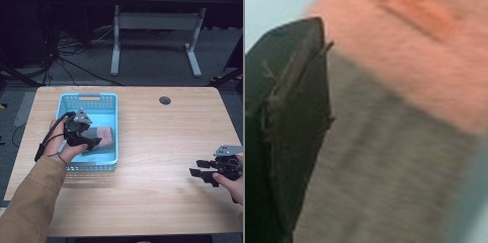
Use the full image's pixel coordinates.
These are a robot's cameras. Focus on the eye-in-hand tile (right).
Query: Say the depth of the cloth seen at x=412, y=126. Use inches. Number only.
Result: 7.2
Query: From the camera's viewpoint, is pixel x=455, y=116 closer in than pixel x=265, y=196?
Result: No.
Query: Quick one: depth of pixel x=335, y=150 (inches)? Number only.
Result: 7.4
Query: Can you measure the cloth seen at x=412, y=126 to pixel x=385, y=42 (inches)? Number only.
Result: 1.2
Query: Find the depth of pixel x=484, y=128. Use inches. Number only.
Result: 7.0
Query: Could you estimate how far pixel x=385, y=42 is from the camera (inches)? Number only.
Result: 7.3
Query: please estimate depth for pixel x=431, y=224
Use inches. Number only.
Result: 7.1
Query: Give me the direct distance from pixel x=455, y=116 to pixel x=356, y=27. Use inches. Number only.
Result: 1.9
